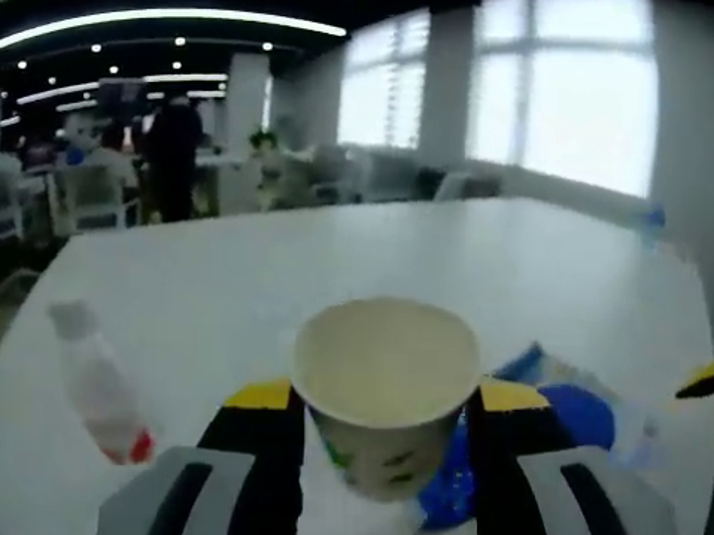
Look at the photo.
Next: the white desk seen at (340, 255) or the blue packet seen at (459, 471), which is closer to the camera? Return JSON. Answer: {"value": "blue packet"}
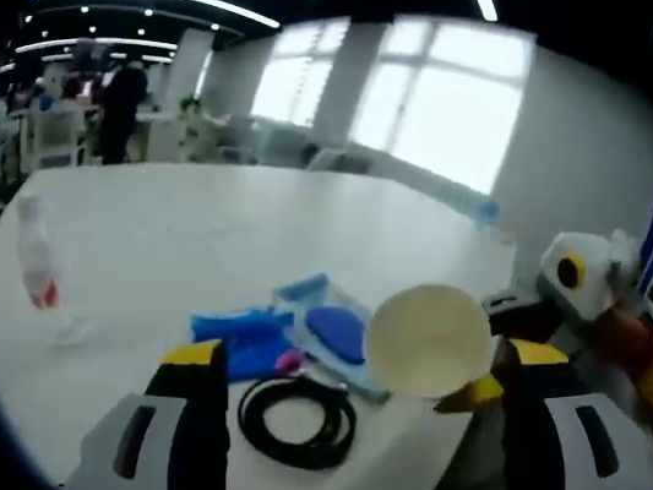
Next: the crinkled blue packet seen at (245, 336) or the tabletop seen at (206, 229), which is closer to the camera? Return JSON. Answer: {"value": "crinkled blue packet"}
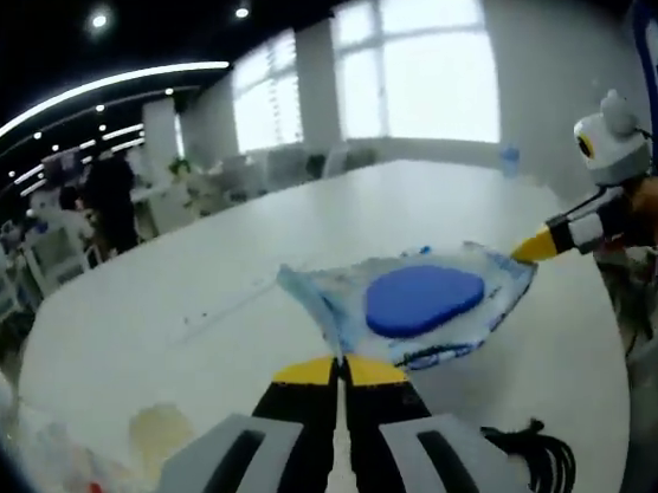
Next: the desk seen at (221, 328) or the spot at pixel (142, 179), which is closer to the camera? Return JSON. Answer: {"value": "desk seen at (221, 328)"}
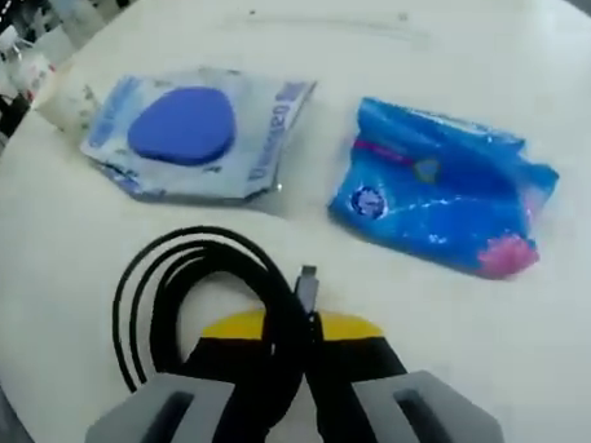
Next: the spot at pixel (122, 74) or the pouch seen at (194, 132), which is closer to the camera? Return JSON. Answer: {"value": "pouch seen at (194, 132)"}
